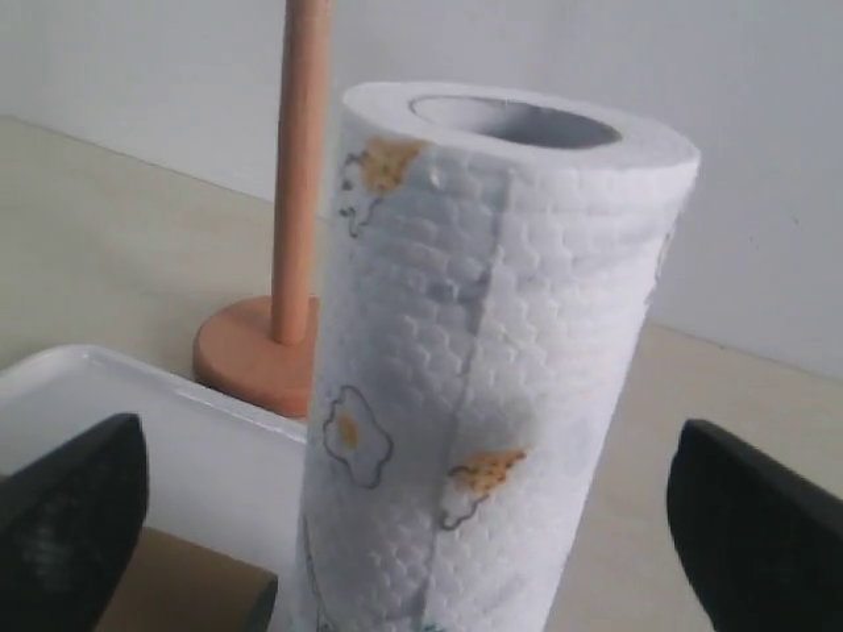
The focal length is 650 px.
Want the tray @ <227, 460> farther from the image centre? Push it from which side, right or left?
right
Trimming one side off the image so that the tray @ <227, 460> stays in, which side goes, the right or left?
right
